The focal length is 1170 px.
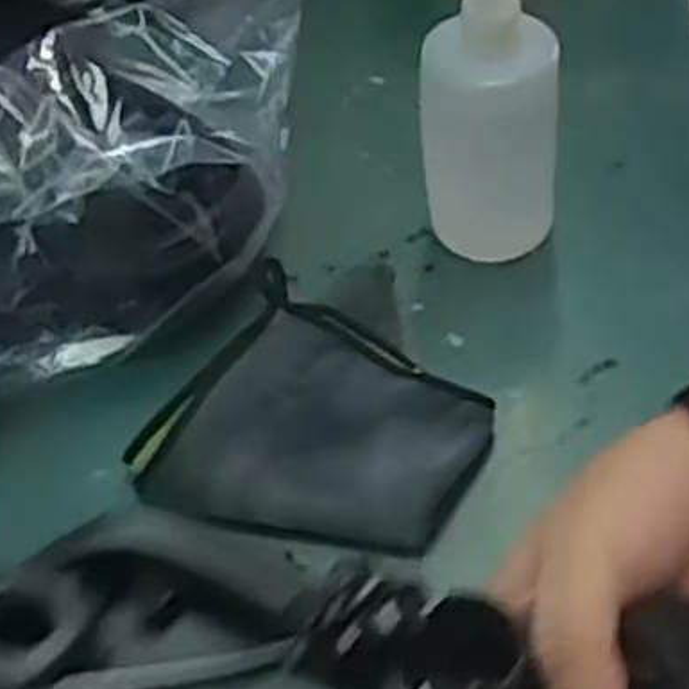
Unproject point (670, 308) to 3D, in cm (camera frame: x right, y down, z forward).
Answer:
(19.3, -2.1, 67.8)

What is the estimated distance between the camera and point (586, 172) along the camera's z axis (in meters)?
0.72

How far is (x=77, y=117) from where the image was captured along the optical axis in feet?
2.08

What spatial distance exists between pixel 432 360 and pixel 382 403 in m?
0.06

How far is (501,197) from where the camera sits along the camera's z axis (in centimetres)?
67.4

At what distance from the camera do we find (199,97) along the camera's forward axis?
26.80 inches

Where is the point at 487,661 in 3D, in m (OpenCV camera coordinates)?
(0.034, 0.074, 0.283)

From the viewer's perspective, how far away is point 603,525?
357 millimetres

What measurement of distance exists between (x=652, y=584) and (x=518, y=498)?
0.861 ft

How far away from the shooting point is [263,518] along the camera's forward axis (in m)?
0.60

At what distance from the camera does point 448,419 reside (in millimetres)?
605

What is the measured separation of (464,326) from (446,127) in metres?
0.12

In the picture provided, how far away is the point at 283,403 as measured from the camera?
599 millimetres

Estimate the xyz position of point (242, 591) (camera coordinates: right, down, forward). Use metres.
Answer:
(-0.027, 0.066, 0.335)

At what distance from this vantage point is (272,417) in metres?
0.59

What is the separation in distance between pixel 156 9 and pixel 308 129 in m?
0.14

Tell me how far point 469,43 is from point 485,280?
0.16 meters

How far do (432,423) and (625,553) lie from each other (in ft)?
0.84
